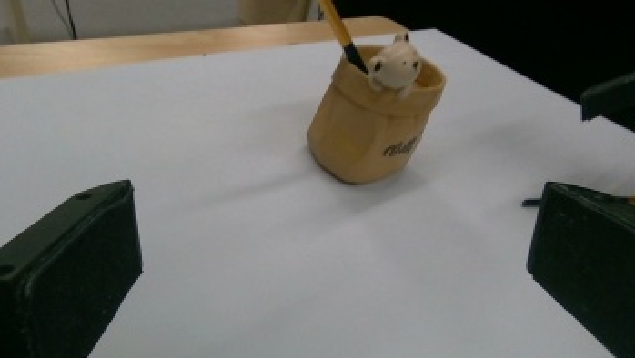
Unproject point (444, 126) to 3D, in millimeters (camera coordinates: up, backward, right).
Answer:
(51, -394, 124)

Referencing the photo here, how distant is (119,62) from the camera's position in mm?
379

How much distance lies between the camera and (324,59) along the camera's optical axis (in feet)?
1.472

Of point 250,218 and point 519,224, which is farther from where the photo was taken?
point 519,224

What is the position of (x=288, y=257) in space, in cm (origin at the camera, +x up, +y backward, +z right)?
(-4.5, -22.5, -1.7)

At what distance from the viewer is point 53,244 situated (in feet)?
0.203

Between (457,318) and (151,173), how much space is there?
204 millimetres

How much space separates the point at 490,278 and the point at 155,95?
0.281 m

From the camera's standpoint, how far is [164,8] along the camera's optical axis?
6.541 ft

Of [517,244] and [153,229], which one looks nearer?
[153,229]

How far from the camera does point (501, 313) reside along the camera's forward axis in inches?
9.17

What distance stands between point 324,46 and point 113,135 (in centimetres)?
29.1

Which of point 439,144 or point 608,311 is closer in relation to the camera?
point 608,311

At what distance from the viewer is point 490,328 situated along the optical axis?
0.731 feet

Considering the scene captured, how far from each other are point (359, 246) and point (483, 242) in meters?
0.092

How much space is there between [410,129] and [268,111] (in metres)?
0.126

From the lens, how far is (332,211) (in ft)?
0.863

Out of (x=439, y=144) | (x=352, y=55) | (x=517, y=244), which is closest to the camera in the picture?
(x=352, y=55)

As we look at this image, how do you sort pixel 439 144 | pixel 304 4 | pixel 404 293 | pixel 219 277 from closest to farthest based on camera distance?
1. pixel 219 277
2. pixel 404 293
3. pixel 439 144
4. pixel 304 4

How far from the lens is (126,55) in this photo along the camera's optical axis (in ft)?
1.289

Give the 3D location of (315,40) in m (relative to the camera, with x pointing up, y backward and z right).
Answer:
(0.186, -0.537, -0.003)

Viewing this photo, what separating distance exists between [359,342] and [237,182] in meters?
0.127

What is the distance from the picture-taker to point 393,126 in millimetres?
260
